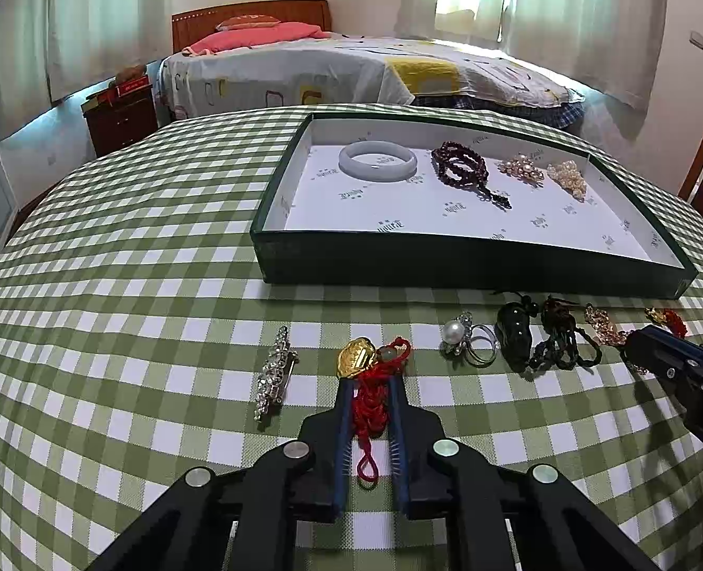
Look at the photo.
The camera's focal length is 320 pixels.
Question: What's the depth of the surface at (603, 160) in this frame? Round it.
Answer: Roughly 38 centimetres.

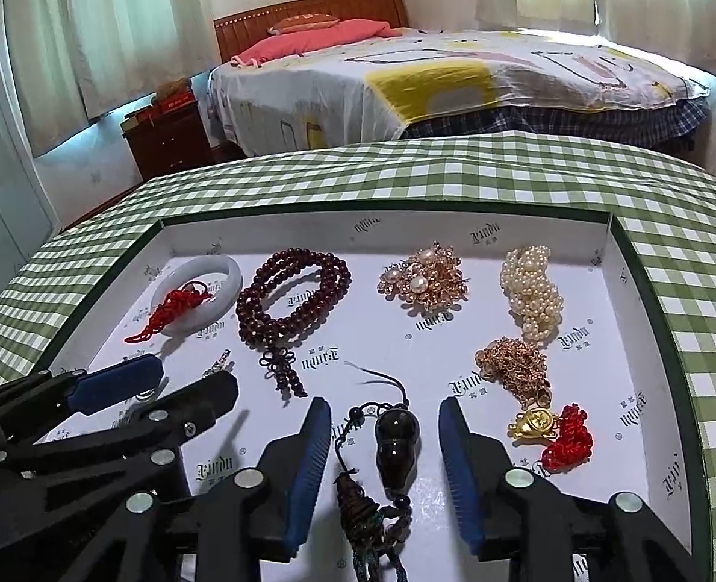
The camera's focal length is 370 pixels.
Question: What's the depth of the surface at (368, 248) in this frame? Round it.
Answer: Roughly 24 centimetres.

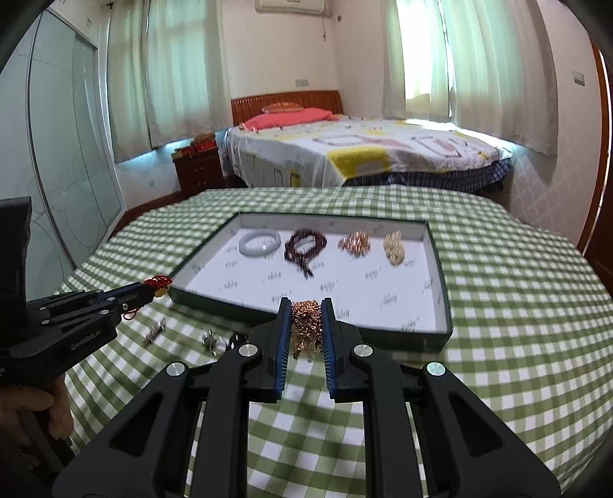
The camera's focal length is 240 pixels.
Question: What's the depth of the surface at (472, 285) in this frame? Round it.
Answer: Roughly 25 centimetres.

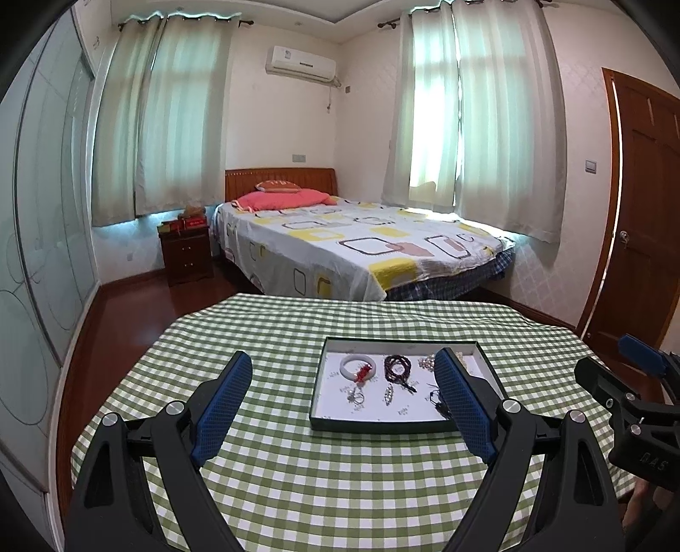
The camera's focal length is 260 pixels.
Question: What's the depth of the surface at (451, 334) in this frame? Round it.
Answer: Roughly 59 centimetres.

